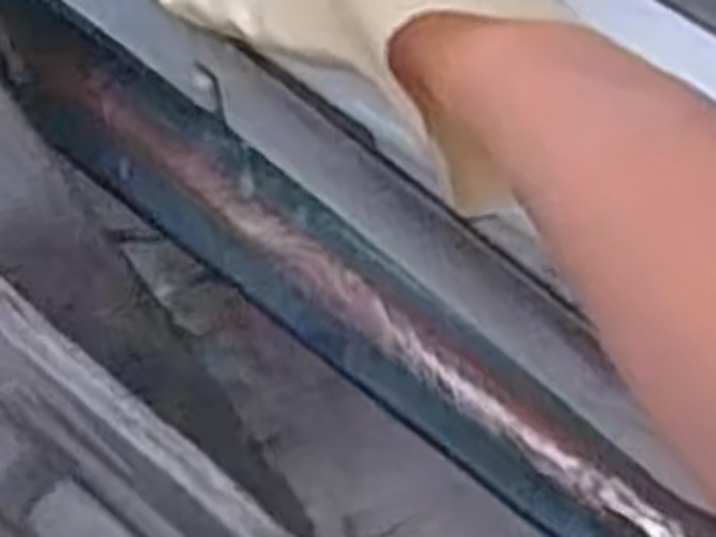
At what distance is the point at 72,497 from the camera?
1.02 meters

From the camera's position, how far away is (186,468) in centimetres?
61.1

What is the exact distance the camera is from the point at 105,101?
2.410 ft

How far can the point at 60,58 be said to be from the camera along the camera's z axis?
0.72m

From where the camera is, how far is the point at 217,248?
2.536 feet

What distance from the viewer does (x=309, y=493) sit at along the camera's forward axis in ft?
4.06

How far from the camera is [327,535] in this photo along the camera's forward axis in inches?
48.75
